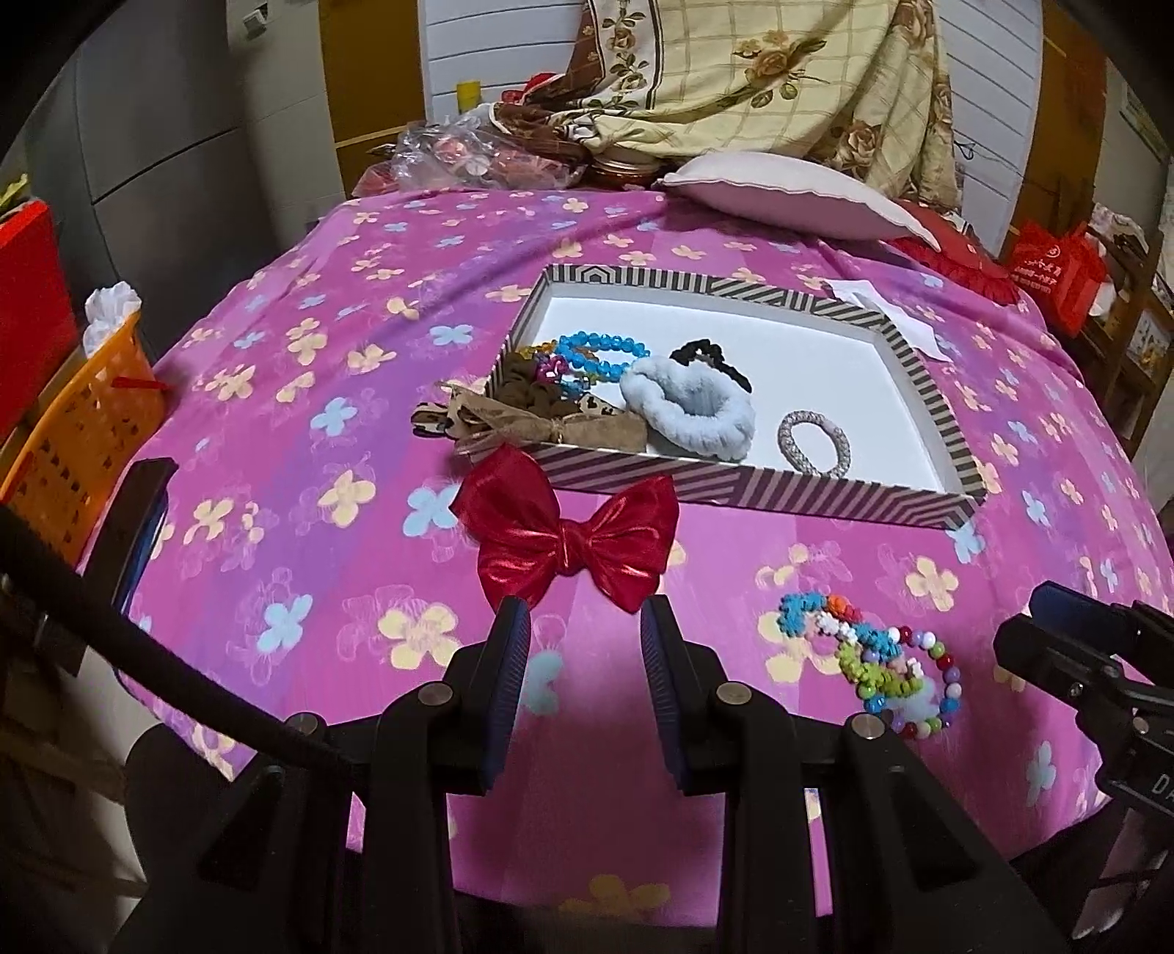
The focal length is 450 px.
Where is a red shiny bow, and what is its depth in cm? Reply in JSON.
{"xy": [577, 540], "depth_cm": 21.6}
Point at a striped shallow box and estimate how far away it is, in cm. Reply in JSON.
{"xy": [749, 490], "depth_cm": 23.4}
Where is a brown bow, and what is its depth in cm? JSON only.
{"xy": [514, 430], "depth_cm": 21.9}
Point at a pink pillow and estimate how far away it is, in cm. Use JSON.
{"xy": [793, 191], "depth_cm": 45.4}
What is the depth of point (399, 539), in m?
0.237
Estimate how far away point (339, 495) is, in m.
0.256
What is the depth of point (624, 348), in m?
0.339
